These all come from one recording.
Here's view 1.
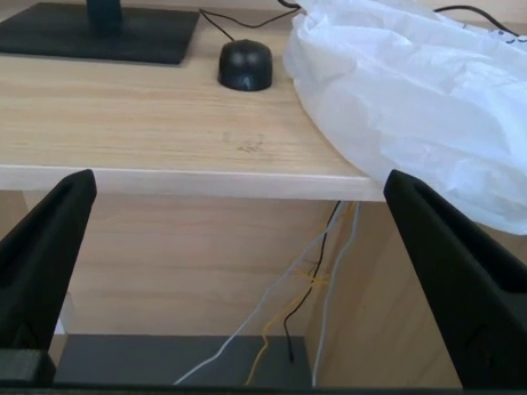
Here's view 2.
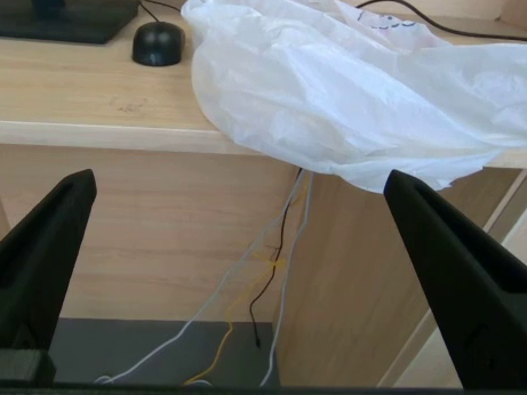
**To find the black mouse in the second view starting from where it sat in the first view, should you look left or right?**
Left

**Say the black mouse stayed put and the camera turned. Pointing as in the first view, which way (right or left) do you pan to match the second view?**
Right

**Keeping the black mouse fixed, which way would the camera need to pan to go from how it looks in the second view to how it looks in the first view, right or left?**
Left

